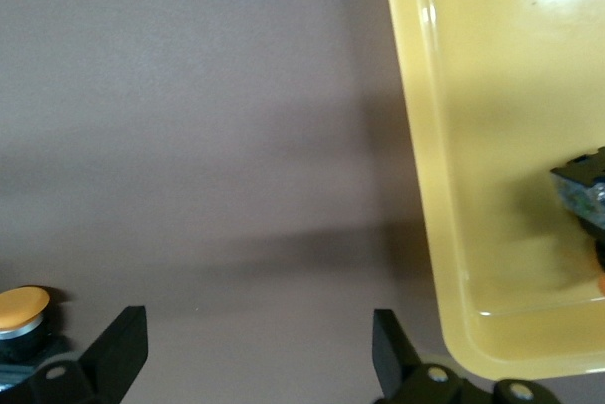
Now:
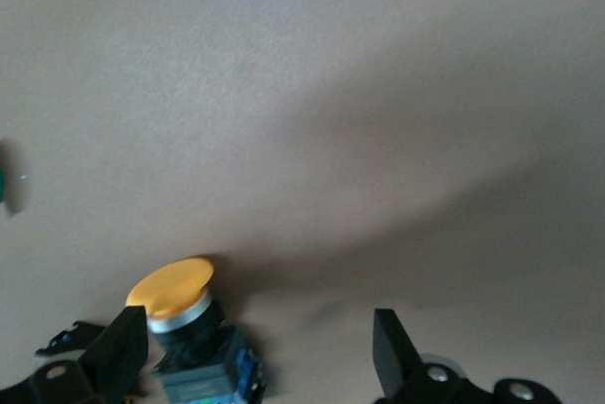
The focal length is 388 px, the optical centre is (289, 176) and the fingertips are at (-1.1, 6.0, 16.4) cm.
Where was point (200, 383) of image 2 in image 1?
[15, 374]
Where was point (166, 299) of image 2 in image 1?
[9, 317]
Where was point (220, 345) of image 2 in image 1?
[39, 351]
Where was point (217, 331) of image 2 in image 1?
[40, 342]
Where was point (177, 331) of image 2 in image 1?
[10, 340]
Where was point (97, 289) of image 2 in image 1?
out of view
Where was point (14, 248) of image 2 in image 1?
out of view
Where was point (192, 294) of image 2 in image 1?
[29, 316]
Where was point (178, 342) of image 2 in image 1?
[6, 346]
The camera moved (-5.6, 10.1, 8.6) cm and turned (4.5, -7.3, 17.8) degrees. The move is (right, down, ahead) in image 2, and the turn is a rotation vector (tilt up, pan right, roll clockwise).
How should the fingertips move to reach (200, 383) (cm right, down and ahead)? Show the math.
In image 1: (15, 374)
Lens distortion: small
Corrected for the turn = (15, 374) rotated by (-4.5, 7.3, -17.8) degrees = (146, 465)
Disparity in y = 465 − 383 = 82 px
Pixels from centre = 465 − 176 = 289 px
Depth = (focal length × move down − pixels from centre × move ahead) ÷ disparity = (388 × 10.1 − 289 × 8.6) ÷ 82 = (3918.8 − 2485.4) ÷ 82 = 1433.4 ÷ 82 = 17.5 cm
Right of the camera = (x − centre x) × depth ÷ focal length = (200 − 289) × 17.5 ÷ 388 = -4.0 cm
Down from the camera = (y − centre y) × depth ÷ focal length = (383 − 176) × 17.5 ÷ 388 = 9.3 cm
Offset = (right, down, depth) − fingertips = (-4.0, 9.3, 17.5) − (-1.1, 6.0, 16.4) = (-2.9, 3.3, 1.1) cm
Between the fingers? no
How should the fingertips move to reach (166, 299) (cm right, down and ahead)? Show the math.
In image 1: (9, 317)
Lens distortion: small
Corrected for the turn = (9, 317) rotated by (-4.5, 7.3, -17.8) degrees = (126, 411)
Disparity in y = 411 − 299 = 112 px
Pixels from centre = 411 − 176 = 235 px
Depth = (focal length × move down − pixels from centre × move ahead) ÷ disparity = (388 × 10.1 − 235 × 8.6) ÷ 112 = (3918.8 − 2021) ÷ 112 = 1897.8 ÷ 112 = 16.9 cm
Right of the camera = (x − centre x) × depth ÷ focal length = (166 − 289) × 16.9 ÷ 388 = -5.4 cm
Down from the camera = (y − centre y) × depth ÷ focal length = (299 − 176) × 16.9 ÷ 388 = 5.4 cm
Offset = (right, down, depth) − fingertips = (-5.4, 5.4, 16.9) − (-1.1, 6.0, 16.4) = (-4.3, -0.6, 0.5) cm
Between the fingers? maybe
